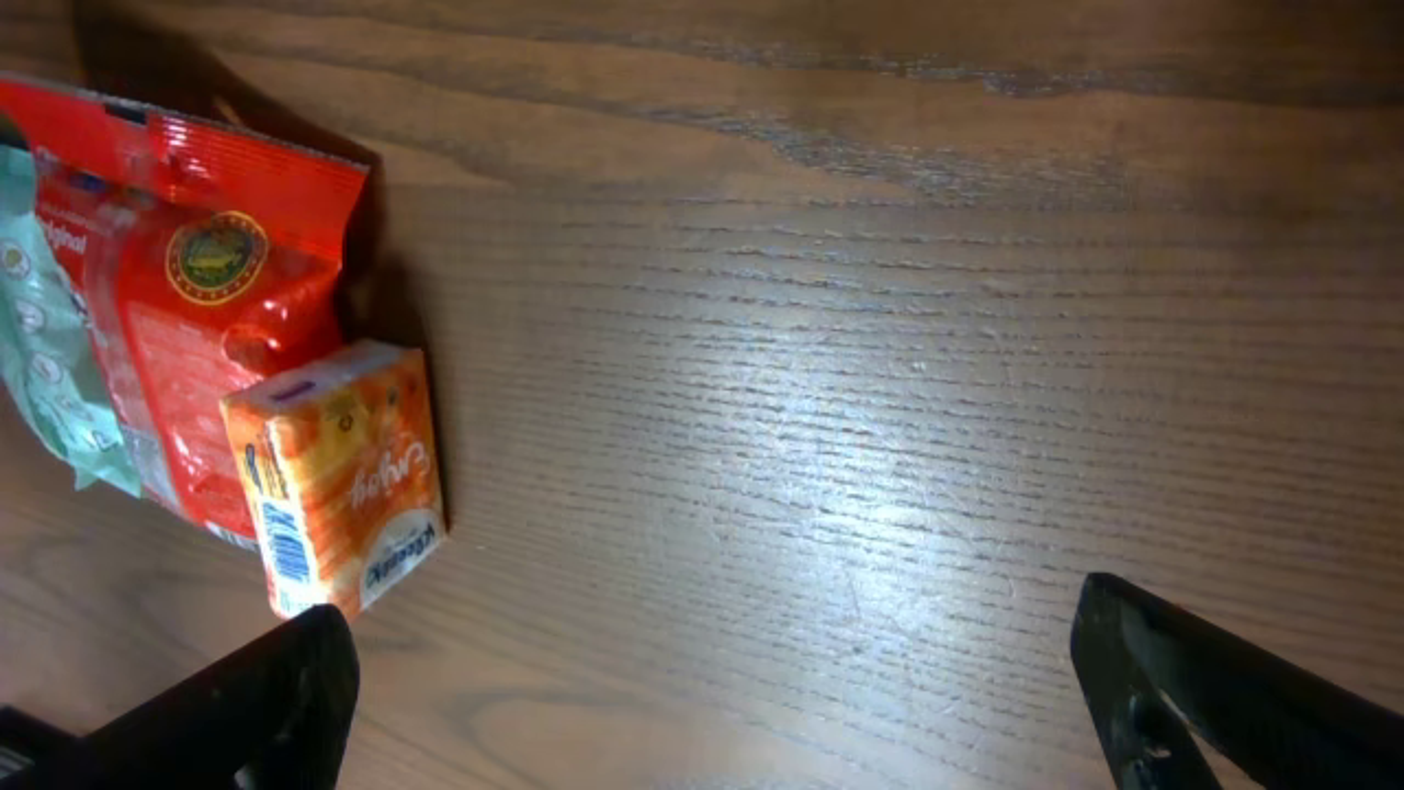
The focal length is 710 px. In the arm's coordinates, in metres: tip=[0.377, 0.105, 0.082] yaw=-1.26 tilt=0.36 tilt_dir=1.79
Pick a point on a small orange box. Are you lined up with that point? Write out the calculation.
Small orange box: at (330, 426)
Going straight down, the gripper lands at: (832, 395)
Offset right in the picture ≈ -0.125 m
Offset up in the picture ≈ -0.012 m
Picture right, in the arm's axes = (cos(yaw), sin(yaw)) = (cos(-1.26), sin(-1.26)) = (0.306, -0.952)
Picture up, in the arm's axes = (-sin(yaw), cos(yaw)) = (0.952, 0.306)
Move = offset right × picture right + offset up × picture up = -0.125 × (0.306, -0.952) + (-0.012) × (0.952, 0.306) = (-0.050, 0.115) m
Goal = tip + move = (0.377, 0.105) + (-0.050, 0.115) = (0.327, 0.220) m
Length of the move = √((-0.050)² + 0.115²) = 0.125 m
Lined up (within 0.02 m)? 0.125 ≥ 0.02, so no
